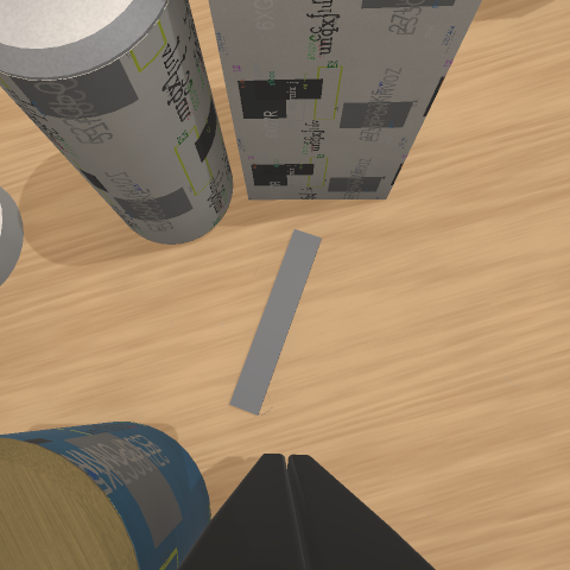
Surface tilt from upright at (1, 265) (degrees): 0
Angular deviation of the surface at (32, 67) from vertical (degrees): 45
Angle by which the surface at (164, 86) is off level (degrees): 90
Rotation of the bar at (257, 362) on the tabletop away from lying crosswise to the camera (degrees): 70
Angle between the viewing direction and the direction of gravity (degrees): 12
